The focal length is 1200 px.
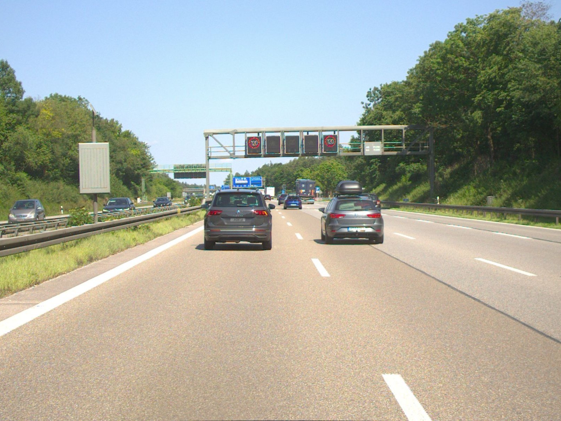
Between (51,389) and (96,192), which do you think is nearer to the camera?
(51,389)

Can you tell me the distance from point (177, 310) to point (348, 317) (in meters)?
2.26

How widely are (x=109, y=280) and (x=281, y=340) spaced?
28.2 ft

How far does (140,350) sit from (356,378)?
8.59 feet

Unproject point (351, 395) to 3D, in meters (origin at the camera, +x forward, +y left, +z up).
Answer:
(9.06, -0.53, -1.38)

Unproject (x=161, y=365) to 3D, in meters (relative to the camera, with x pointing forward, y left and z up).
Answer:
(10.62, 1.06, -1.36)

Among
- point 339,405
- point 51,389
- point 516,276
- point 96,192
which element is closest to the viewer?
point 339,405

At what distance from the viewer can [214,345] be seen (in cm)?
1205

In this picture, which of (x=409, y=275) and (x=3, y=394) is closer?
(x=3, y=394)

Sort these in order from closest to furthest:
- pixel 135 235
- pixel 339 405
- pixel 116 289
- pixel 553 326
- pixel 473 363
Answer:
pixel 339 405, pixel 473 363, pixel 553 326, pixel 116 289, pixel 135 235

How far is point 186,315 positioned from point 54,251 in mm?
10135

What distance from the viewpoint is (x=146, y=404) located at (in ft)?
28.4

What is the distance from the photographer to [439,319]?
14517 mm

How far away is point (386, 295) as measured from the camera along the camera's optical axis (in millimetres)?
17950

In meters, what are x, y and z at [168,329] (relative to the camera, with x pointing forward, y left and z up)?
(13.35, 1.24, -1.32)

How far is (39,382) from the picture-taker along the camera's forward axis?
31.5 feet

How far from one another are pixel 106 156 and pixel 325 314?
85.7 ft

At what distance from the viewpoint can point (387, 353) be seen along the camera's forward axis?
11520 millimetres

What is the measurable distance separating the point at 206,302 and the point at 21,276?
3.46m

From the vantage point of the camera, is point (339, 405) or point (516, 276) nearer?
point (339, 405)

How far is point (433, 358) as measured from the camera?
11193mm

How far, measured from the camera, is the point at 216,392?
30.2ft

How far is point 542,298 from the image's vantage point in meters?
17.4
